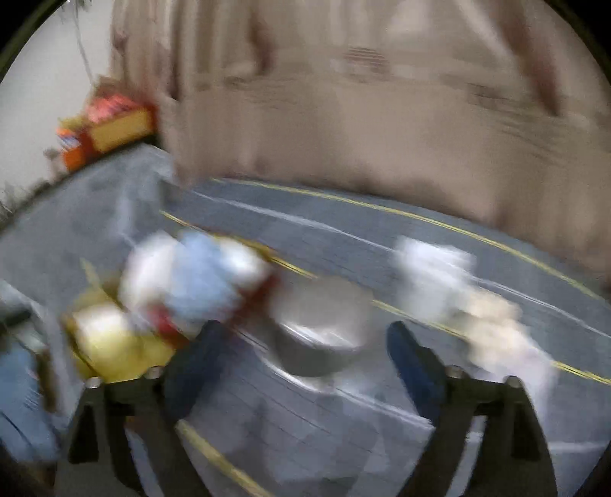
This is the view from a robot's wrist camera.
What is the distance between the camera and the point at [447, 293]?
A) 331mm B) 103mm C) 185mm D) 57mm
C
What is the distance between the camera and the point at [396, 117]?
A) 523mm B) 831mm C) 329mm
C
What is the distance between the camera and the point at [165, 300]?
A) 198mm B) 391mm
A
What is the distance between the camera and the point at [309, 158]?
A) 721mm B) 462mm C) 1125mm
B
What is the distance between the camera and the point at [272, 107]?
A) 268mm B) 422mm C) 667mm D) 1053mm
B
What is the distance between the camera and the point at [123, 343]?
A) 191mm B) 660mm C) 355mm
A
